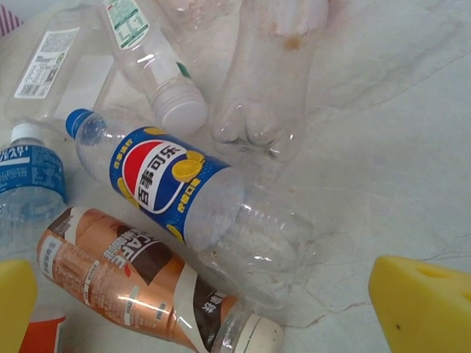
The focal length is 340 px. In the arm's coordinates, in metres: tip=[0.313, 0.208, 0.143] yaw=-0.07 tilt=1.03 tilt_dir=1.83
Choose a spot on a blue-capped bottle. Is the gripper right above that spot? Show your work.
Blue-capped bottle: pixel (244, 228)
Where the gripper would land: (290, 297)
Offset right in the image ≈ -0.013 m
Offset up in the image ≈ 0.031 m
Image right, in the arm's axes = (cos(yaw), sin(yaw)) = (cos(-0.07), sin(-0.07)) = (0.998, -0.070)
Image up, in the arm's axes = (-sin(yaw), cos(yaw)) = (0.070, 0.998)
Move = offset right × image right + offset up × image up = -0.013 × (0.998, -0.070) + 0.031 × (0.070, 0.998) = (-0.011, 0.032) m
New position = tip + move = (0.313, 0.208) + (-0.011, 0.032) = (0.302, 0.240) m
Distance to move = √((-0.011)² + 0.032²) = 0.034 m
Lined up (within 0.02 m)? 0.034 ≥ 0.02, so no
